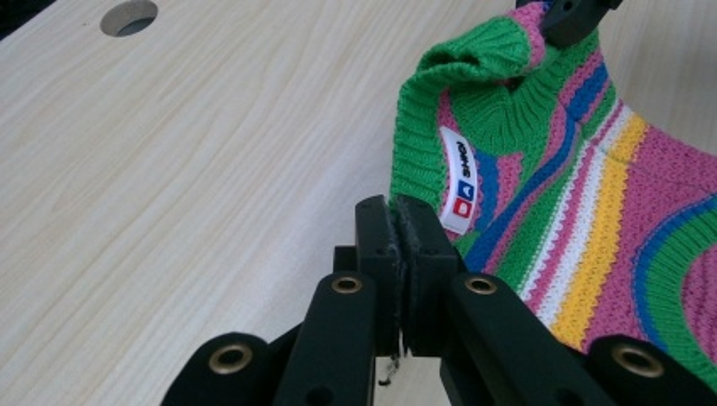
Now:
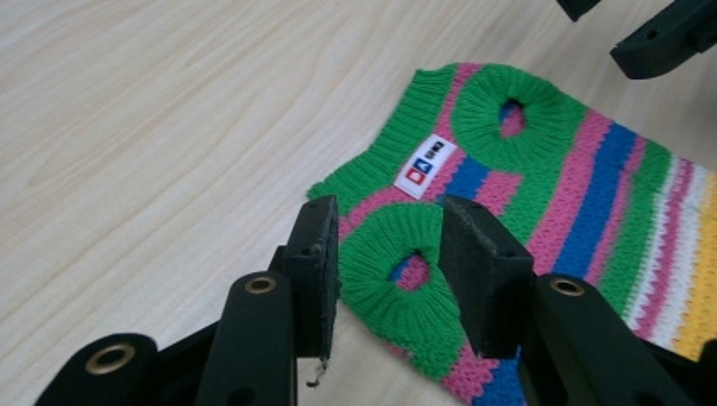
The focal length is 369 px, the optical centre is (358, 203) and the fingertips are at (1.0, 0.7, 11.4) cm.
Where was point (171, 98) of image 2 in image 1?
[152, 127]
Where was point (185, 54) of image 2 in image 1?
[158, 91]
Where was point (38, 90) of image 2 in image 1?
[48, 139]
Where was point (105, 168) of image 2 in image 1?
[109, 188]
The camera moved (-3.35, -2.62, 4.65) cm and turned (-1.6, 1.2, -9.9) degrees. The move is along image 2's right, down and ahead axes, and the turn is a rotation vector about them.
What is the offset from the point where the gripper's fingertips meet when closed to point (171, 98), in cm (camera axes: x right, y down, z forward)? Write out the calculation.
Same point in image 1: (152, 127)
Lens distortion: small, but the shift is too small to rely on once the turn is undone
Depth by eye ≈ 20.3 cm
Right of the camera = (x − centre x) × depth / focal length = (171 − 358) × 20.3 / 369 = -10.3 cm
Down from the camera = (y − centre y) × depth / focal length = (98 − 203) × 20.3 / 369 = -5.8 cm
Offset = (right, down, depth) − fingertips = (-10.3, -5.8, 20.3) − (1.0, 0.7, 11.4) = (-11.3, -6.5, 8.9) cm
Would closing now pinch that exact spot? no
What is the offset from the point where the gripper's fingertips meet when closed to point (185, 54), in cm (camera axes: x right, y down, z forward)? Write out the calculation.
Same point in image 1: (158, 91)
Lens distortion: small, but the shift is too small to rely on once the turn is undone
Depth by eye ≈ 21.8 cm
Right of the camera ≈ -10.4 cm
Down from the camera ≈ -8.9 cm
Offset = (right, down, depth) − fingertips = (-10.4, -8.9, 21.8) − (1.0, 0.7, 11.4) = (-11.4, -9.6, 10.4) cm
Would closing now pinch that exact spot? no
